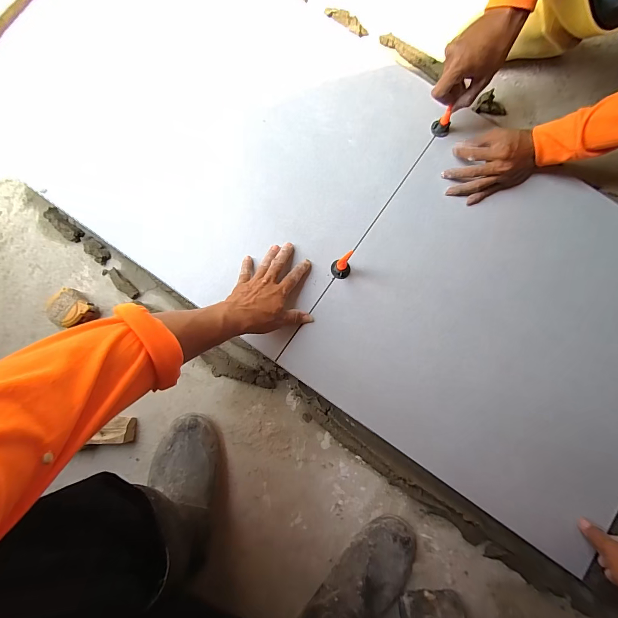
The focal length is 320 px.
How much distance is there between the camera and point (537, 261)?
0.572 meters

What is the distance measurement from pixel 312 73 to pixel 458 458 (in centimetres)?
75.4

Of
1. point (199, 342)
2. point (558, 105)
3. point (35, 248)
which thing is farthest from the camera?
point (558, 105)

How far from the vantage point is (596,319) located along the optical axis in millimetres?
570

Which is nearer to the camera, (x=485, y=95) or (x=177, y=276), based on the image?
(x=177, y=276)

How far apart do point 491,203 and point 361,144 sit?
0.862 ft

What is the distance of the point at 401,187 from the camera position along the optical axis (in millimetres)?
588

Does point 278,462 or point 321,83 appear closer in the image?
point 278,462

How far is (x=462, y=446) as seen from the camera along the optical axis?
0.538m

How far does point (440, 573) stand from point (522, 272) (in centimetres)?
53.5

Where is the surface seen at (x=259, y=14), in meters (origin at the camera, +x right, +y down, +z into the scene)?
(-0.100, -0.593, 0.660)

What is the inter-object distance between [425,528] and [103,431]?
0.564 metres

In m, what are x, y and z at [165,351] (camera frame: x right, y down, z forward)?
(-0.136, 0.041, 0.301)

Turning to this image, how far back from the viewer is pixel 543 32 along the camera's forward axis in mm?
584

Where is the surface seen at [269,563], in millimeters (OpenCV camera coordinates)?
(-65, 419, 511)

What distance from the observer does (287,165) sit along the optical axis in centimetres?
59.4

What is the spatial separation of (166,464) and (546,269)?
2.389 ft

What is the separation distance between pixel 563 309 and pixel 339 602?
601mm

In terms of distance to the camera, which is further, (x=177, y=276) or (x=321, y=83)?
(x=321, y=83)

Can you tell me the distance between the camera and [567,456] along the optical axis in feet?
1.762

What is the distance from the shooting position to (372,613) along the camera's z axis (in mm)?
460

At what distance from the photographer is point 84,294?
0.572 meters

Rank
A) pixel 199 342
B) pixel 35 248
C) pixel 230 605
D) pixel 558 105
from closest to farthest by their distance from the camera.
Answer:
pixel 199 342 < pixel 230 605 < pixel 35 248 < pixel 558 105
